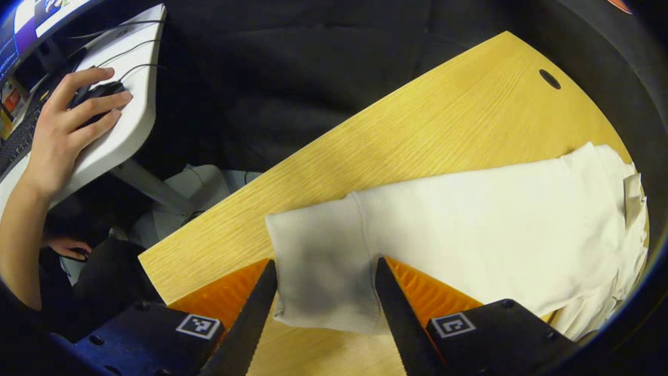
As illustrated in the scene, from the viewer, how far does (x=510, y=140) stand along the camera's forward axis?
0.647 feet

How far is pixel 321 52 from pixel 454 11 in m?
0.396

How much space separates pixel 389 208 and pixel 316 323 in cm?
10.5

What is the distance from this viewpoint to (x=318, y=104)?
0.736m

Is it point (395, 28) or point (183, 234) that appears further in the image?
point (395, 28)

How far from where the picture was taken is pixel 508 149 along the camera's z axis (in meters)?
0.193

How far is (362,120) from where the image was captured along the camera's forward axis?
194 mm

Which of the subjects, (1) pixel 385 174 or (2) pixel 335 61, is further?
(2) pixel 335 61

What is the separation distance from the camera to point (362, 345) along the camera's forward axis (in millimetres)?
140

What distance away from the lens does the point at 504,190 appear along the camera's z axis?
0.173 m

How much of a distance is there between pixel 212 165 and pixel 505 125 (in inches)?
48.32

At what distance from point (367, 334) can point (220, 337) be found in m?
0.111

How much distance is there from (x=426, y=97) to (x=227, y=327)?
9.82 inches

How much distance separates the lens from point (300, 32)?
0.467m

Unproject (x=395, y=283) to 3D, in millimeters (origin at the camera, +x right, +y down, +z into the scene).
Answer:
(32, 58, 116)

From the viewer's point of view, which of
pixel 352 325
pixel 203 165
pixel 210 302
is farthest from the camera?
pixel 203 165

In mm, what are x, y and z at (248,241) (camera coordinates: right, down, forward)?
(-59, 44, 157)

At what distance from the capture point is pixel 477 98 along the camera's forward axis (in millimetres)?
216

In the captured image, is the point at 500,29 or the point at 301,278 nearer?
the point at 301,278

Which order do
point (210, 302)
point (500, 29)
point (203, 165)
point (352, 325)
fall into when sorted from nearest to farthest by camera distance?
point (210, 302)
point (352, 325)
point (500, 29)
point (203, 165)

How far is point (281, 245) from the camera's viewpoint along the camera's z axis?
155 mm

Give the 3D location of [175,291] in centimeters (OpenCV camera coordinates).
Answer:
(-11.9, 9.3, 13.9)

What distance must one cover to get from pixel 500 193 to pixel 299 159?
17.2 cm
